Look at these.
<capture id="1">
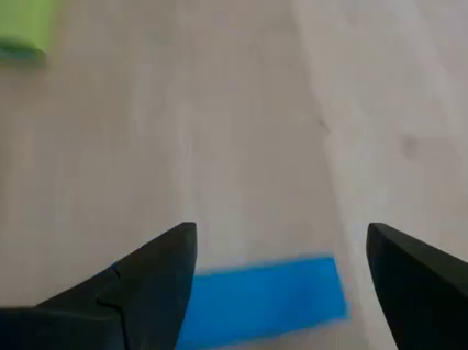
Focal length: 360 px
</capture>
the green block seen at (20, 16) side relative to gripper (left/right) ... left
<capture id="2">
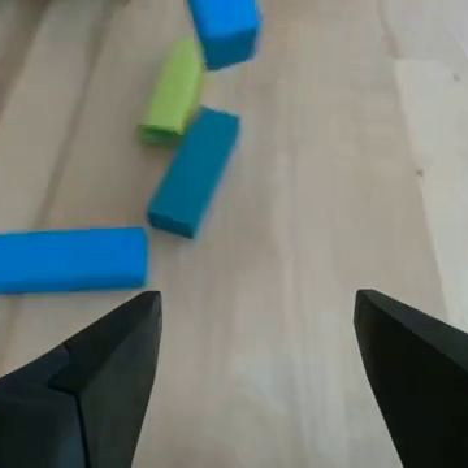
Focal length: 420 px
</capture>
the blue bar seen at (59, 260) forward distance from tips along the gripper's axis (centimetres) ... 6.9
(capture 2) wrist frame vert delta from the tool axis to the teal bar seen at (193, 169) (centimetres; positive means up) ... 1.4
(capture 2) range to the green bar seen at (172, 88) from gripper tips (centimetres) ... 16.7
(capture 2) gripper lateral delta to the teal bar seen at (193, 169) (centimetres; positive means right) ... -2.2
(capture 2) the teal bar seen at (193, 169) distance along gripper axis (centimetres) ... 11.0
